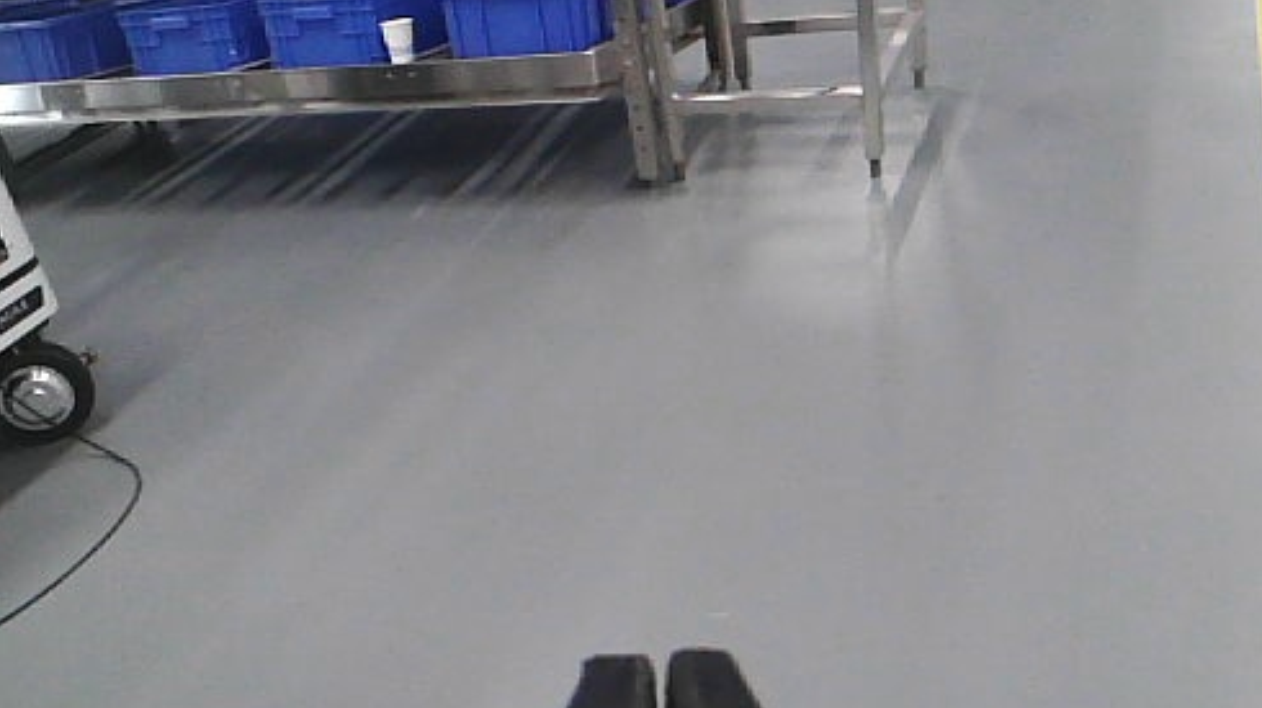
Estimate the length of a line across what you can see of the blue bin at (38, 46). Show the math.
Real span: about 20.9 cm
Opposite edges: (36, 1), (41, 81)
Span in pixels = sqrt((41 - 36)^2 + (81 - 1)^2) = 80 px
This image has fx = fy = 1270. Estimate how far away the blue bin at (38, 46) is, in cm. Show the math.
Depth = focal length * real span / span in pixels = 1270 * 20.9 / 80 = 331.8 cm
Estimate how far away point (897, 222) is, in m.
2.567
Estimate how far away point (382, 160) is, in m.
3.406
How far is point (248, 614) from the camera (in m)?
1.807
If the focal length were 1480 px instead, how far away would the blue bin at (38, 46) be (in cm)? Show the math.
Depth = focal length * real span / span in pixels = 1480 * 20.9 / 80 = 386.6 cm
